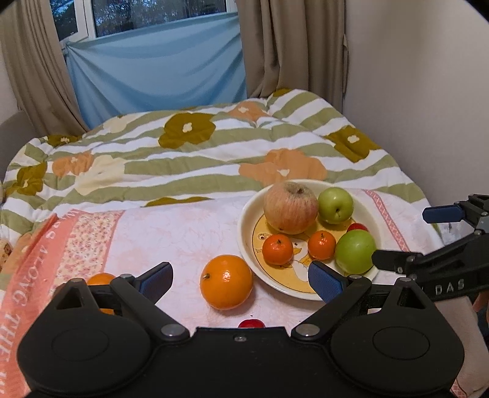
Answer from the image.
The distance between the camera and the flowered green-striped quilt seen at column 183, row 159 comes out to 0.788 m.
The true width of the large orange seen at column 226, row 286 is 0.059 m.
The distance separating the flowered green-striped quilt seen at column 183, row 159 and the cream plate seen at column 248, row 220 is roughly 0.559 m.
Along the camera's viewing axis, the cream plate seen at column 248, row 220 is 0.312 m out.
